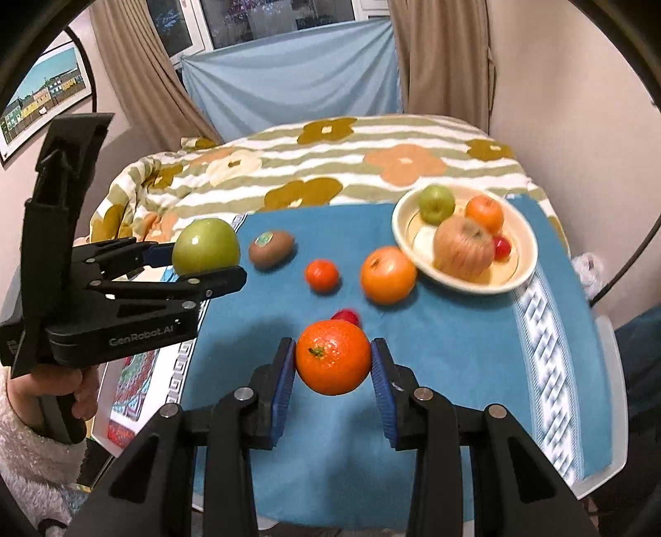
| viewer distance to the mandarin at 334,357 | 0.103 m |
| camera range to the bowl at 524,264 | 0.247 m |
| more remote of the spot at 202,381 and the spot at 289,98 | the spot at 289,98 |
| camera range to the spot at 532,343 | 0.212 m |
